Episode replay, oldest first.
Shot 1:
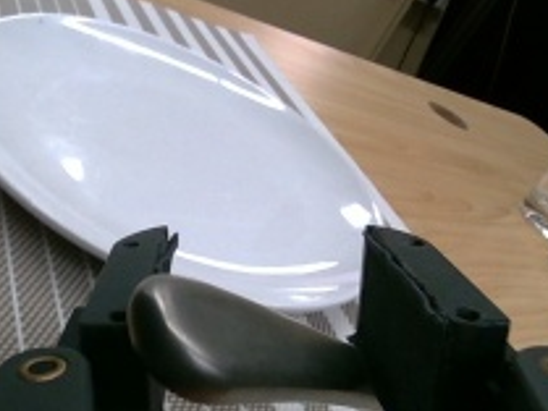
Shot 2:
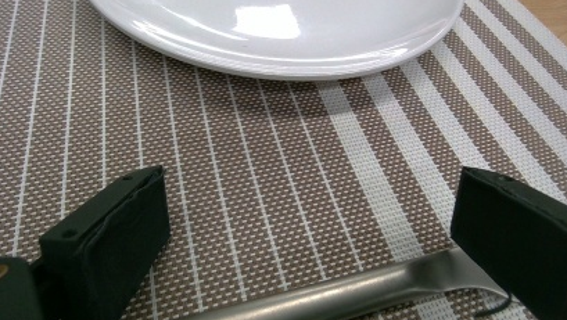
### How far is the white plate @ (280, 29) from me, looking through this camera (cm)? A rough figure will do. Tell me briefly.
Close to 15 centimeters.

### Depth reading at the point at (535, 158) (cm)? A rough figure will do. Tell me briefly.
It's 13 centimeters away.

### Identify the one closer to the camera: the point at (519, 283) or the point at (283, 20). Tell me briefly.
That would be the point at (519, 283).

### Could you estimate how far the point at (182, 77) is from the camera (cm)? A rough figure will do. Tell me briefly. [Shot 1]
It's about 32 centimeters away.

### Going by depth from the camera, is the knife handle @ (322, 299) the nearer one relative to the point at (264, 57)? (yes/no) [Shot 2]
Yes.

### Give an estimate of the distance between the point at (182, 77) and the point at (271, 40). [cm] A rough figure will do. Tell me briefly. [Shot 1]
Somewhere around 21 centimeters.

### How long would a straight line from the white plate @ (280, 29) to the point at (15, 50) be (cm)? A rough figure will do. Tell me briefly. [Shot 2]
I get 12 centimeters.

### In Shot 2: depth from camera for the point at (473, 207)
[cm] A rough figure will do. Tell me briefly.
8 centimeters.

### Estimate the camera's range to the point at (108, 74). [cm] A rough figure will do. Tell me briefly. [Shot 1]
I'd estimate 29 centimeters.

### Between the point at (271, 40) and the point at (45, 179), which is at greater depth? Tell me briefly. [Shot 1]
My answer is the point at (271, 40).

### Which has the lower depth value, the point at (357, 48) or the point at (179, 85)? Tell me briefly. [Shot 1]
Pretty sure it's the point at (179, 85).

